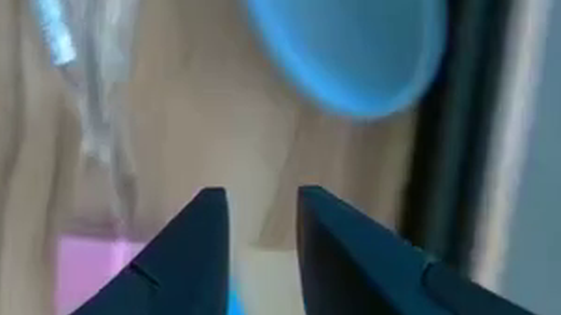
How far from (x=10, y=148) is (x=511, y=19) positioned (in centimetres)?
16.1

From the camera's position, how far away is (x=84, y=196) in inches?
7.31

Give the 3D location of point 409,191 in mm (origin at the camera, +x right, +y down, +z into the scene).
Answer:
(42, 11, 212)

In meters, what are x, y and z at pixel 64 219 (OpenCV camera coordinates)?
(-0.067, 0.019, 0.185)

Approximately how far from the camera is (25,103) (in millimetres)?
176

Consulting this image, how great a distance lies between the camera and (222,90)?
19.2 cm

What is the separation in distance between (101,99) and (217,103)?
3.6 centimetres

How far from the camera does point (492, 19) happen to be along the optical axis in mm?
196

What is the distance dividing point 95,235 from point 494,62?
136 millimetres

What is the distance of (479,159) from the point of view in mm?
202

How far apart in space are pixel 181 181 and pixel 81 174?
31mm

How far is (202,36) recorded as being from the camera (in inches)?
7.37

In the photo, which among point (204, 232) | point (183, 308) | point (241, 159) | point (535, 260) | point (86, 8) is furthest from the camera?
point (535, 260)

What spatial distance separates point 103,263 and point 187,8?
0.267 ft

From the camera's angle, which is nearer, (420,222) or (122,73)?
(122,73)

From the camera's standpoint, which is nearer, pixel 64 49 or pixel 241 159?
pixel 64 49

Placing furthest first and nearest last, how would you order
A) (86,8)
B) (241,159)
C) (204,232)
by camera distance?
(241,159) → (86,8) → (204,232)

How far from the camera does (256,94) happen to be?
195 mm

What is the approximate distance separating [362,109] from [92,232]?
91 mm

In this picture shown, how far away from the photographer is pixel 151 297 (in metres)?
0.068

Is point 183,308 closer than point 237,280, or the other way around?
point 183,308

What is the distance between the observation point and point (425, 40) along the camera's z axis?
0.184m

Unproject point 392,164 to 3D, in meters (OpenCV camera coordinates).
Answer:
(0.037, 0.002, 0.212)
